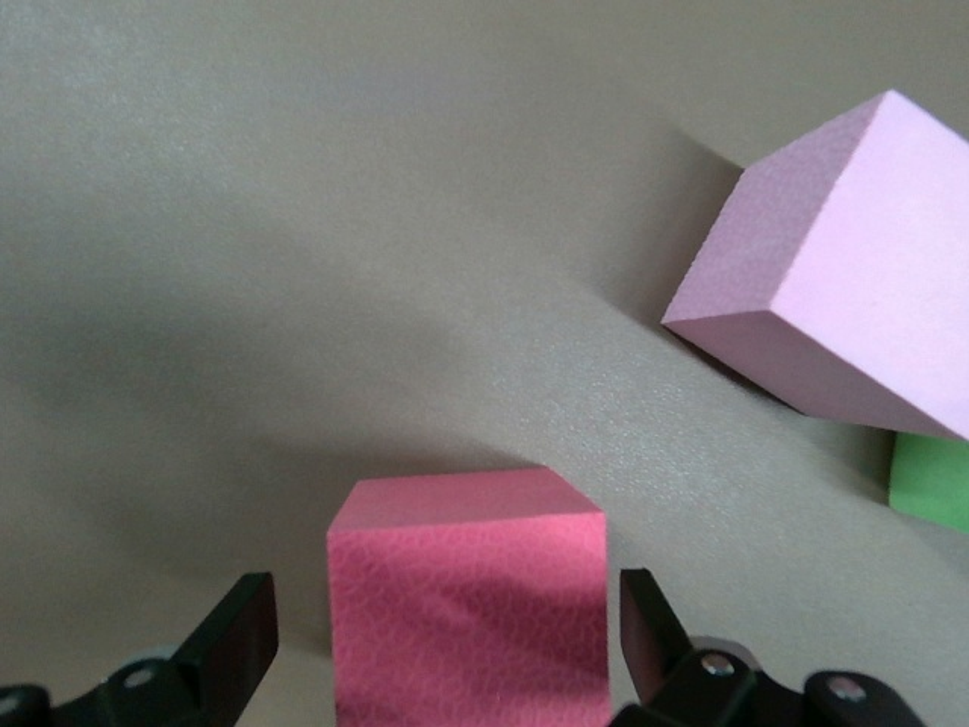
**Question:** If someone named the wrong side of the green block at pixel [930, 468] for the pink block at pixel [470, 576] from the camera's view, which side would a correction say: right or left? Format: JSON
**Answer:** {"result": "left"}

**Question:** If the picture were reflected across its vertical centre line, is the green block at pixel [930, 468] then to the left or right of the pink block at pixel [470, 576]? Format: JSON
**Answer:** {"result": "left"}

